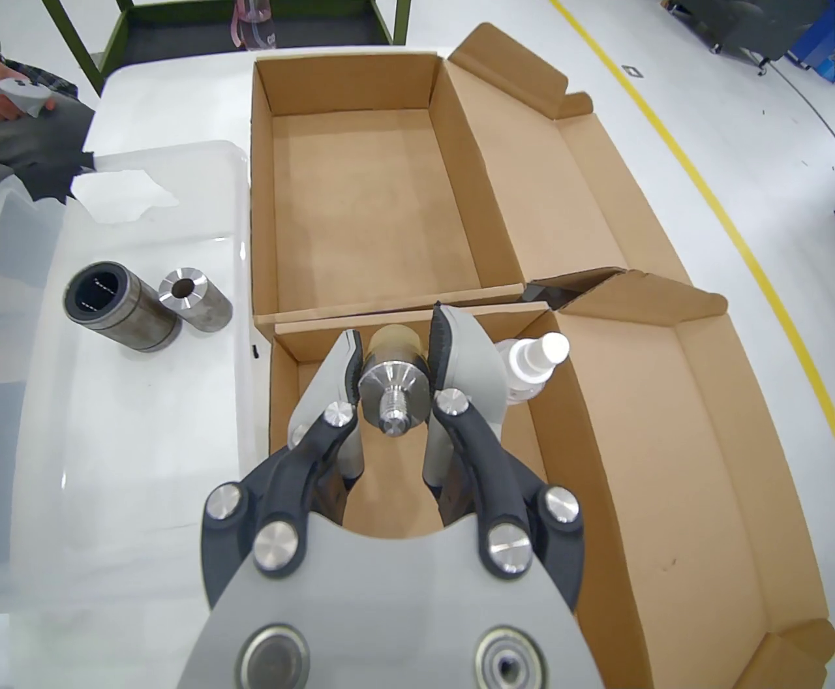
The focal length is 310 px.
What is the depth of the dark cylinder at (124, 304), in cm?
23.2
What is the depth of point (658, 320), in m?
0.303
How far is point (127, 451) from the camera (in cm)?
24.2
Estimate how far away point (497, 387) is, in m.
0.099
